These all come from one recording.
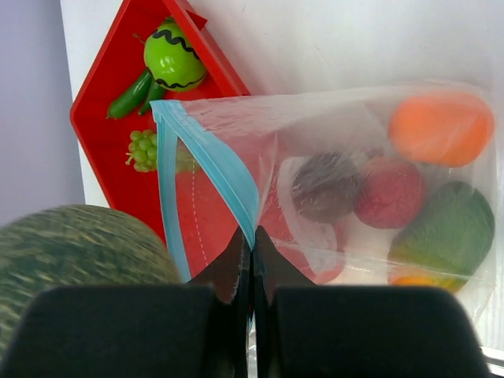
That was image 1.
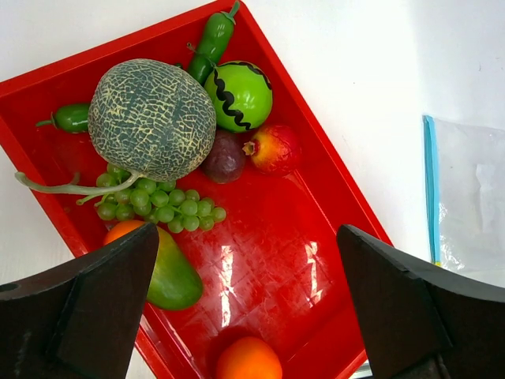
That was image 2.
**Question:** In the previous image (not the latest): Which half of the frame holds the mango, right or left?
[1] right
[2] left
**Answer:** 1

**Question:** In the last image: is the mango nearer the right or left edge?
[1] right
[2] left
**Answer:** 2

